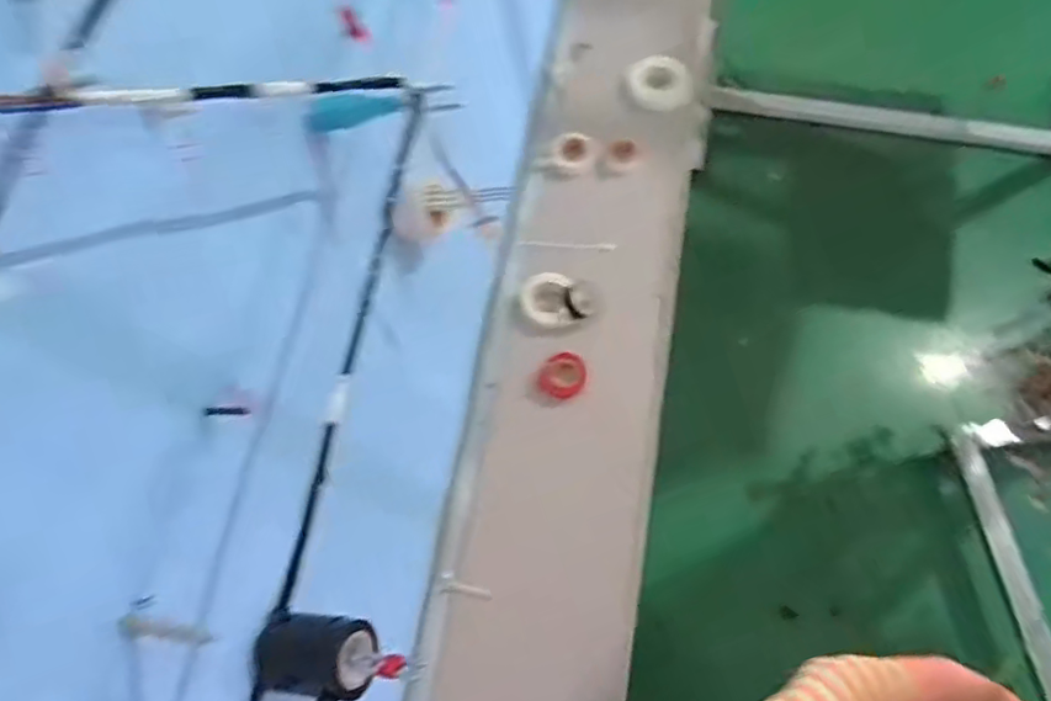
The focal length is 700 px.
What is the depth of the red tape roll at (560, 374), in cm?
86.0
